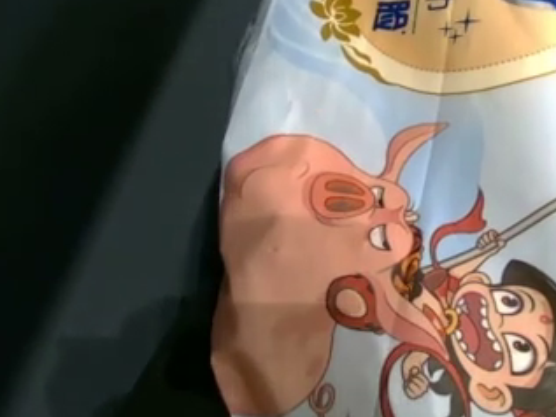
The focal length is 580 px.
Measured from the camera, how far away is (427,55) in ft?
0.371

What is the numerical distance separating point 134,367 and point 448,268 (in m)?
0.140

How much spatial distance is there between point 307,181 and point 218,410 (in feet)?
0.139

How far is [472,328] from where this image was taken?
0.293 feet

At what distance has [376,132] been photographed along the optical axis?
110 mm

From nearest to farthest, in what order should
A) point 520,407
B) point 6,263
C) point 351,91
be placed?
point 520,407
point 351,91
point 6,263

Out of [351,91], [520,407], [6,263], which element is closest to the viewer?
[520,407]

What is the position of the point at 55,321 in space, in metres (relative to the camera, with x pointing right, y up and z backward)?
(-0.076, -0.040, -0.214)

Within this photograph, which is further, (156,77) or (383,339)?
(156,77)

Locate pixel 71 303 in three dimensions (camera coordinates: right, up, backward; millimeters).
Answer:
(-72, -34, -217)

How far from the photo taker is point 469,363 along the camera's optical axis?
87 millimetres

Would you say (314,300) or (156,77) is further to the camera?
(156,77)

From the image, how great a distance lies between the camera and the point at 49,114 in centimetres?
25.4

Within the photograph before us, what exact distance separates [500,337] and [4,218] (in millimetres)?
200

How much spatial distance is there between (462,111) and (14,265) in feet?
0.588

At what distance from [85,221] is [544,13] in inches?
7.10

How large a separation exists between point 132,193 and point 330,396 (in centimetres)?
16.2

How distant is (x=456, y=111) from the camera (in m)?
0.107

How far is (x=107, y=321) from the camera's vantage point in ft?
0.697

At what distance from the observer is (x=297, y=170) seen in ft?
0.352

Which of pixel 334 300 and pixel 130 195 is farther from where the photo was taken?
pixel 130 195

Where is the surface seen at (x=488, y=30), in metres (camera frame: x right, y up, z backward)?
(0.041, 0.035, -0.109)

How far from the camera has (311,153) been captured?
110 mm
